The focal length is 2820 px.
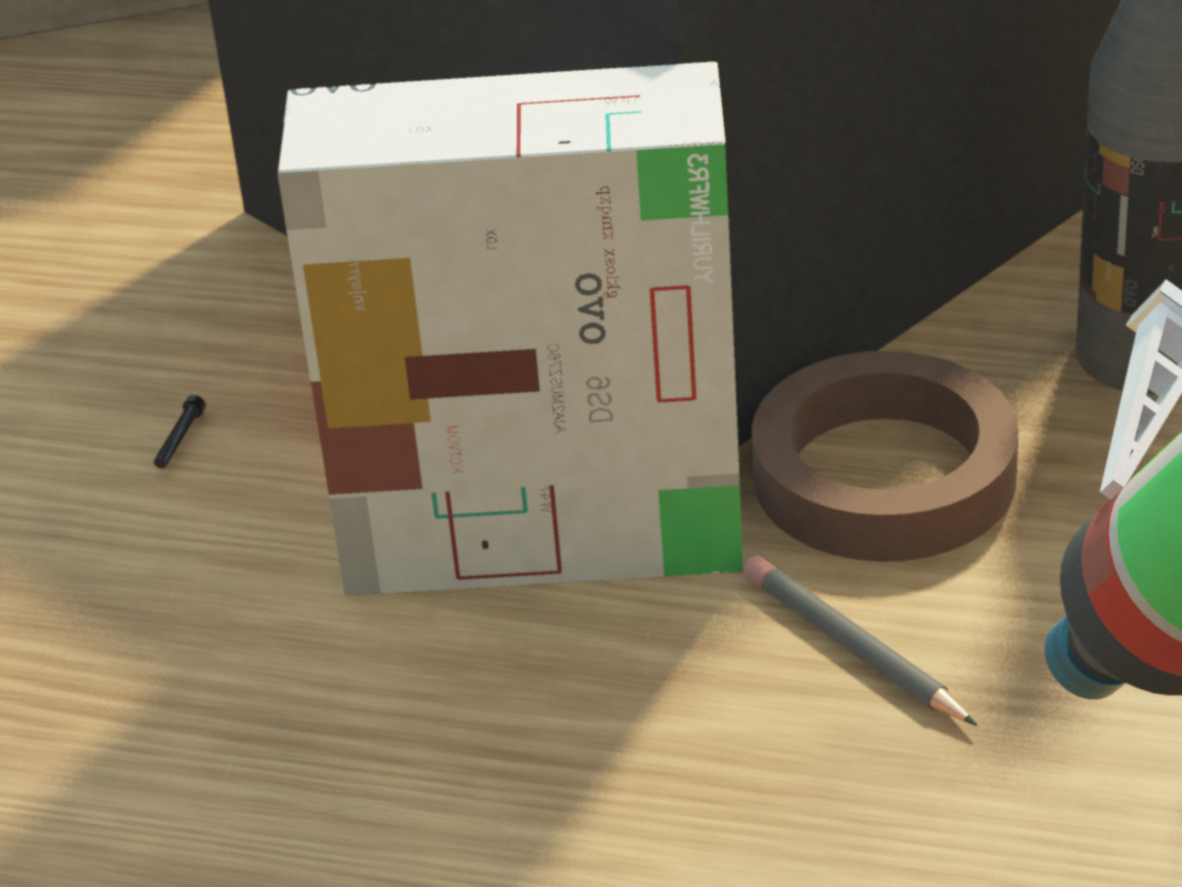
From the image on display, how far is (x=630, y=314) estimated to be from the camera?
103.1 cm

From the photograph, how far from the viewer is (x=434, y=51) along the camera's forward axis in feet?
3.79

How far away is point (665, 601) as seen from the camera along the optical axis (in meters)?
1.10

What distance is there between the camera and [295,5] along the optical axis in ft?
3.99

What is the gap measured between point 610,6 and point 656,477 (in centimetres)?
17.9

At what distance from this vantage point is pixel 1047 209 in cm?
127.0

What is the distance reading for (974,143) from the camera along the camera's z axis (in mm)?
1204

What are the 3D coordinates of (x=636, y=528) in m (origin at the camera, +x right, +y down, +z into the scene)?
(0.018, 0.033, 1.094)

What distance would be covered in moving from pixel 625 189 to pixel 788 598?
0.603 ft

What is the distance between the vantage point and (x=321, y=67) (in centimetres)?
122.4

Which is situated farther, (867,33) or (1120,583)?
(867,33)

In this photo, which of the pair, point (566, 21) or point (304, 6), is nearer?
point (566, 21)

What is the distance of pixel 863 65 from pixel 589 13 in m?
0.12

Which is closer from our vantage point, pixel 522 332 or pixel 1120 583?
pixel 1120 583

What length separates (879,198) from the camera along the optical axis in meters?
1.17

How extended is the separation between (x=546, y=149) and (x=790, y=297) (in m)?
0.20

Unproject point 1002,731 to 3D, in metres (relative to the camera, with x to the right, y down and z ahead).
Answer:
(0.150, 0.105, 1.030)
